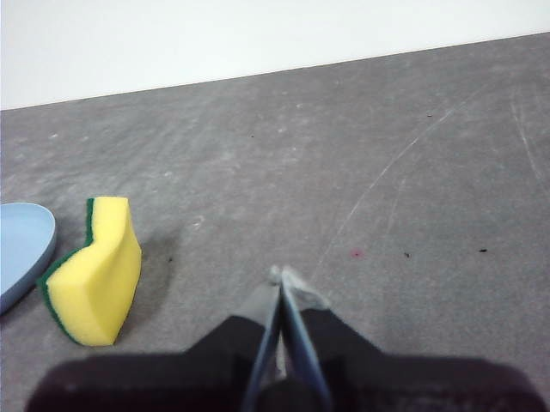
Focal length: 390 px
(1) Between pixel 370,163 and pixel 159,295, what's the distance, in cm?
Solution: Around 24.4 centimetres.
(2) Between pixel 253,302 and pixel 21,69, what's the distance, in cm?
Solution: Around 94.6 centimetres.
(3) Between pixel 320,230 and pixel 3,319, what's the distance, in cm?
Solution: Around 26.5 centimetres.
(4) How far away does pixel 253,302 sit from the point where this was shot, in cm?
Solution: 10.3 centimetres.
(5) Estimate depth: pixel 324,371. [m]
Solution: Somewhere near 0.071 metres.
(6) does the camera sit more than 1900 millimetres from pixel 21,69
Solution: nope
